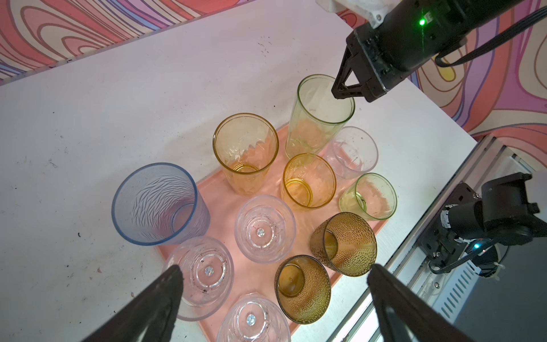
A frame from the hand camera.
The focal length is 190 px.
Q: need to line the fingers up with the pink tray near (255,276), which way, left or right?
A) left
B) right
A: A
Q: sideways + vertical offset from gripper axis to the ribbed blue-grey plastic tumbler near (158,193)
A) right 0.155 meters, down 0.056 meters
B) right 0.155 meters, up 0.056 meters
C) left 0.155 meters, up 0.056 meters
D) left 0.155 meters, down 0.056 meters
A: D
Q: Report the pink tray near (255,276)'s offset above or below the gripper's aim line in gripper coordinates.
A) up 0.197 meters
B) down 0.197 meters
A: B
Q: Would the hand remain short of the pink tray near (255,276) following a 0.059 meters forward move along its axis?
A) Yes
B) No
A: A
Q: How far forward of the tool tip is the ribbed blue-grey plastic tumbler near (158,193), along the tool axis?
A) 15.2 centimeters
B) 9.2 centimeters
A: A
